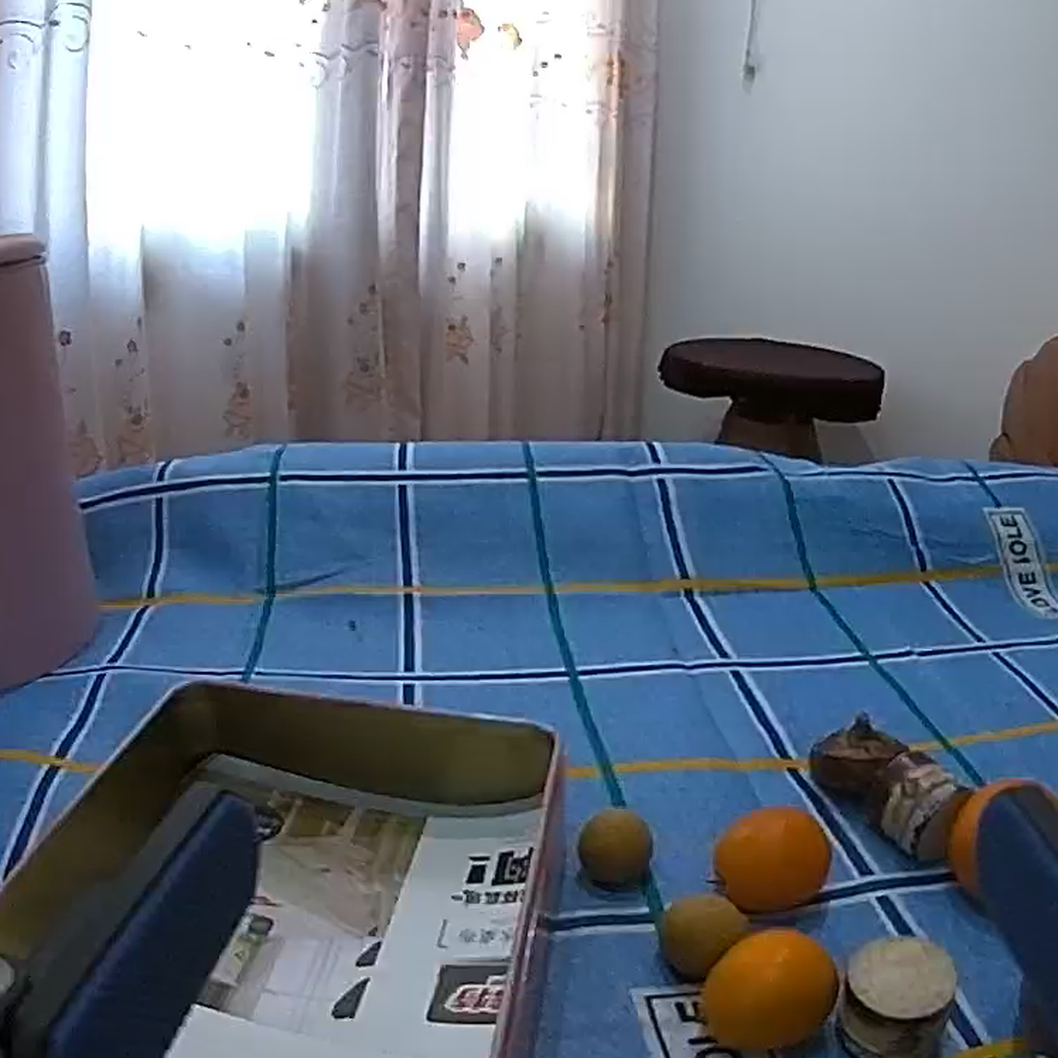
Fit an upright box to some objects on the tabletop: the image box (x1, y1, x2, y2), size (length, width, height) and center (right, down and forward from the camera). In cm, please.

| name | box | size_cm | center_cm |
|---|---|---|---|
| orange fruit | [700, 928, 840, 1052] | [3.8, 2.4, 2.8] | [6.4, 13.3, 21.0] |
| small brown-green fruit | [577, 808, 653, 888] | [2.5, 1.5, 1.8] | [2.8, 11.0, 27.9] |

